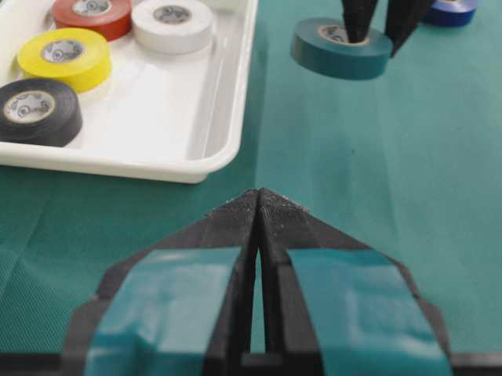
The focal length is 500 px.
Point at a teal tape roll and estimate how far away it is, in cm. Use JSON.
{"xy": [321, 48], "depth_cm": 30.9}
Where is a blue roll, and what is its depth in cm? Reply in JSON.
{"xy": [450, 13], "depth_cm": 53.1}
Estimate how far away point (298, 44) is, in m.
0.32
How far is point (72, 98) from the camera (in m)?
0.37
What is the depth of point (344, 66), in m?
0.31
